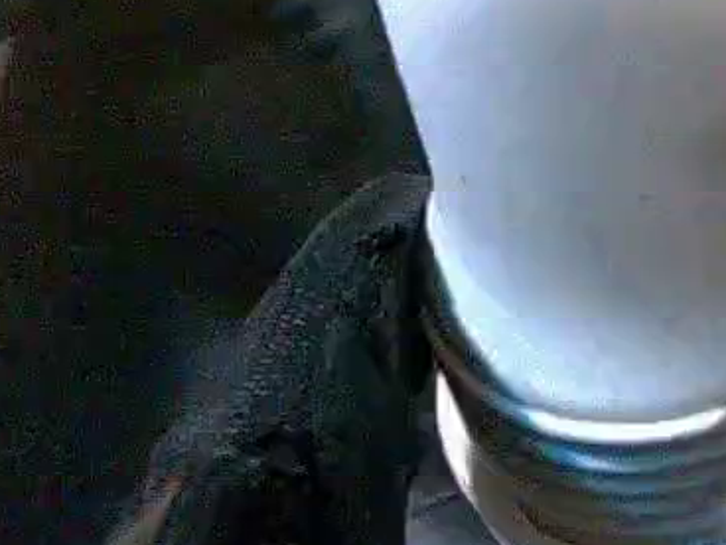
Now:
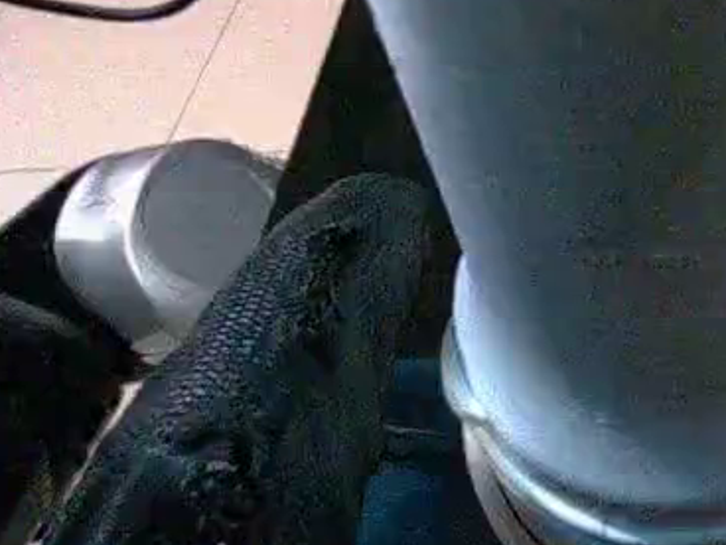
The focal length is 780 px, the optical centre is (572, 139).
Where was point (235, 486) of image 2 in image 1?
on the gripper
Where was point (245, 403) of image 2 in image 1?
on the gripper
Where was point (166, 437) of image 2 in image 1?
on the gripper
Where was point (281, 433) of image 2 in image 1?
on the gripper
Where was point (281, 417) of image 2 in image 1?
on the gripper
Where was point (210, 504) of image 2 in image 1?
on the gripper
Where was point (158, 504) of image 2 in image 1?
on the gripper
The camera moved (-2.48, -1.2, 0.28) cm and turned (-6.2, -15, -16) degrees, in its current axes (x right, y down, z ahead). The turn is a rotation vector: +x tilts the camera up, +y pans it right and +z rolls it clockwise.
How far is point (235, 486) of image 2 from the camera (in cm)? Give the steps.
Match in image 1: it moves with the camera, so can't triangulate
Depth by eye ≈ 6.0 cm
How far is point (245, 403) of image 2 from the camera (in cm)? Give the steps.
Match in image 1: it moves with the camera, so can't triangulate
Depth by eye ≈ 6.4 cm
